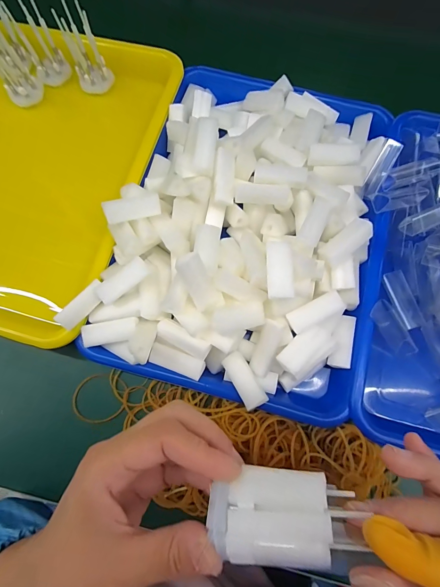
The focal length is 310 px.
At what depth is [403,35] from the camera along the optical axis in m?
0.559

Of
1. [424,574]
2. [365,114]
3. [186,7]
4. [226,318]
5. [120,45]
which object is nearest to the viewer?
[424,574]

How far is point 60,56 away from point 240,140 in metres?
0.253

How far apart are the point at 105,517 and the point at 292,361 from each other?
0.514 ft

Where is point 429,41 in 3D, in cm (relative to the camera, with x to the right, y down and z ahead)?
(36.7, -44.2, 54.0)

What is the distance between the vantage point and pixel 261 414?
25.4 centimetres

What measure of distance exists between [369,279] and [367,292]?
0.041 ft

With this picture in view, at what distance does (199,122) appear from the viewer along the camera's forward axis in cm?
26.3

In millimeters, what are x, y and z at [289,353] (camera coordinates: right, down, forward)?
(55, 48, 245)

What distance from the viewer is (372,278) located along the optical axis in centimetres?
27.8

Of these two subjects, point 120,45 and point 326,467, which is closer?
point 326,467

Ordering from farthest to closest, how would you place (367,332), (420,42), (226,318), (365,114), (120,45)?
(420,42) → (120,45) → (365,114) → (367,332) → (226,318)

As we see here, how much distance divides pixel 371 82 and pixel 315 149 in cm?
47.5

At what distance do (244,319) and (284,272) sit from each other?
4.8 centimetres

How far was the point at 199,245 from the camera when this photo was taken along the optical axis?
0.831ft

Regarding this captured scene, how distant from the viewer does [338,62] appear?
2.107ft

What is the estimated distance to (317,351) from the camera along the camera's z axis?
0.248m

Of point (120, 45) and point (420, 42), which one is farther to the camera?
point (420, 42)

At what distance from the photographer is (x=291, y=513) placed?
0.461 ft

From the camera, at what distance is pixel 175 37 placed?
1.292 m

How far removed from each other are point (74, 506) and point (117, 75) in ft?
1.506

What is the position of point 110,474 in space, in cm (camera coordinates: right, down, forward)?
(-5.6, 9.2, 15.8)

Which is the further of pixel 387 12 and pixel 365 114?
pixel 387 12
